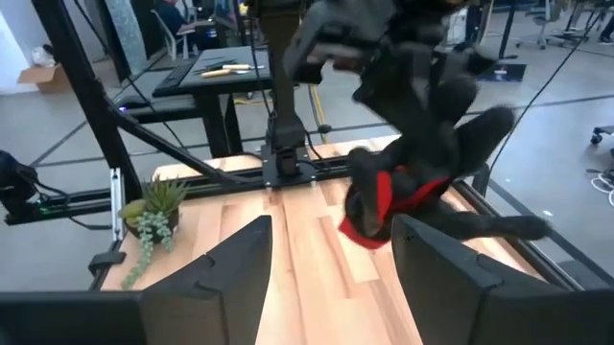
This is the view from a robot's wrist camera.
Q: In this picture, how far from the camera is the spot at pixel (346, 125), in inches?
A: That's 123.4 inches.
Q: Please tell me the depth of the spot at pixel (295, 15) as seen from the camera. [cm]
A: The spot at pixel (295, 15) sits about 52.3 centimetres away.
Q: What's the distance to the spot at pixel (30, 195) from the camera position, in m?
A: The spot at pixel (30, 195) sits about 0.691 metres away.
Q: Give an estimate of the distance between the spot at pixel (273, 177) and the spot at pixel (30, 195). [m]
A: Around 0.548 metres.
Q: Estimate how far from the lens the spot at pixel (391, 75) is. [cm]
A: That's 21.6 centimetres.
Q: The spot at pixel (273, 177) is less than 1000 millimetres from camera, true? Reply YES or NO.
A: YES
